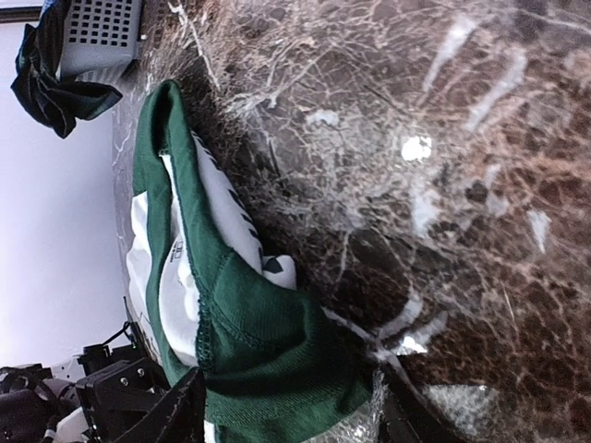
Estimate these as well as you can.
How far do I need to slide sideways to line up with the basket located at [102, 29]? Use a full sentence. The side offset from the fingertips to the basket located at [102, 29] works out to 228 millimetres to the left.
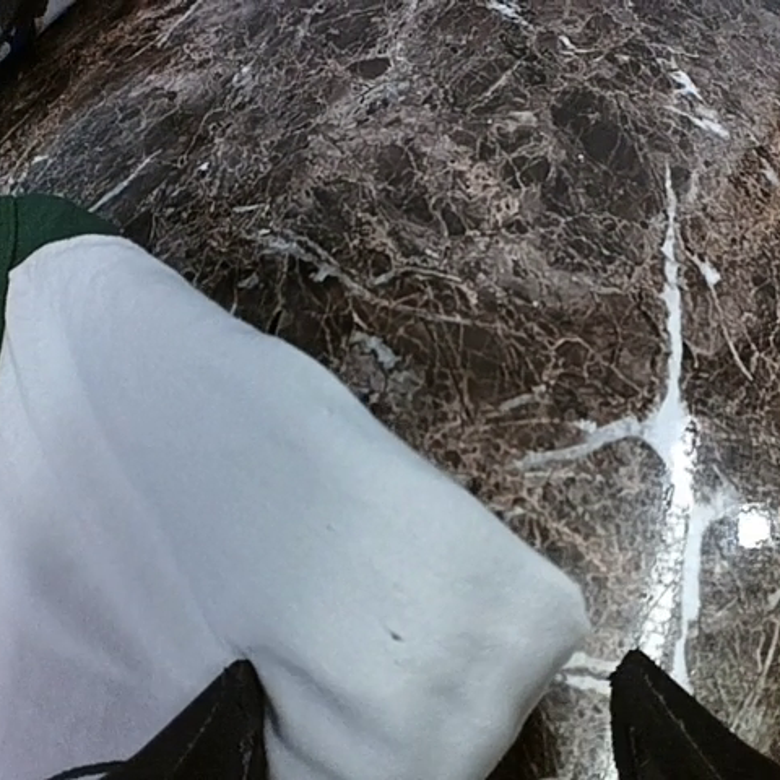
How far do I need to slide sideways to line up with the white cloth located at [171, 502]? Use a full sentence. The side offset from the fingertips to the white cloth located at [171, 502] works out to 50 millimetres to the left.
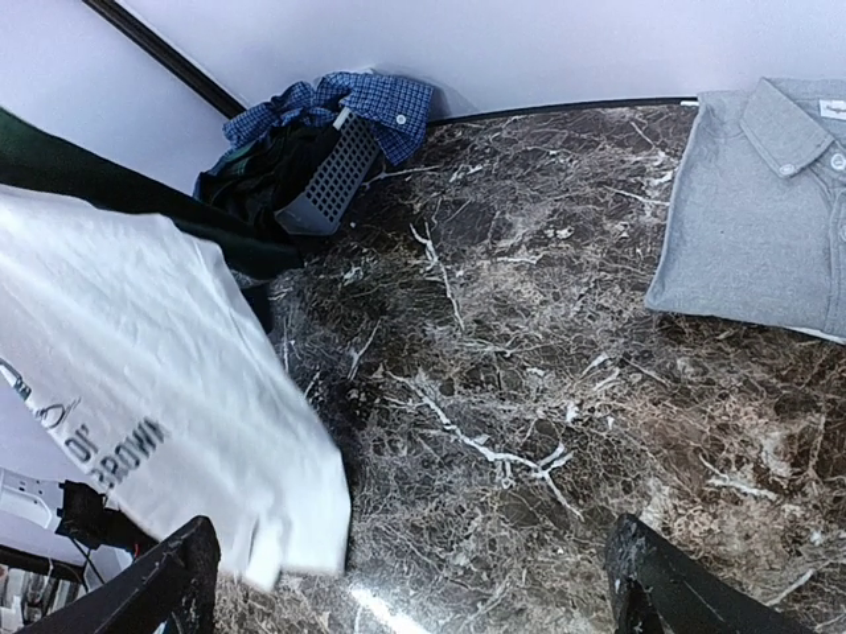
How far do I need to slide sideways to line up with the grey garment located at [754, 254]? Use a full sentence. The side offset from the fingertips to the grey garment located at [754, 254] works out to 208 millimetres to the right.
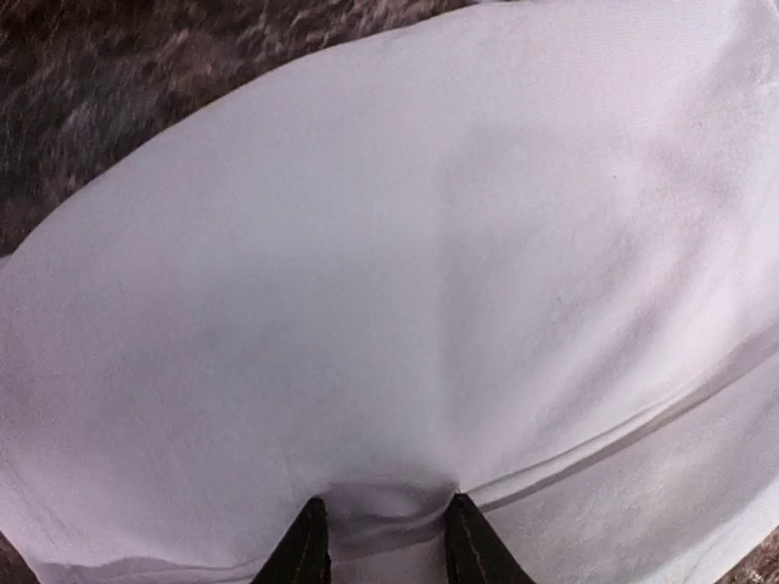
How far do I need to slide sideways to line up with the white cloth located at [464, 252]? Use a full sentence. The side offset from the fingertips to the white cloth located at [464, 252] works out to 15 millimetres to the right.
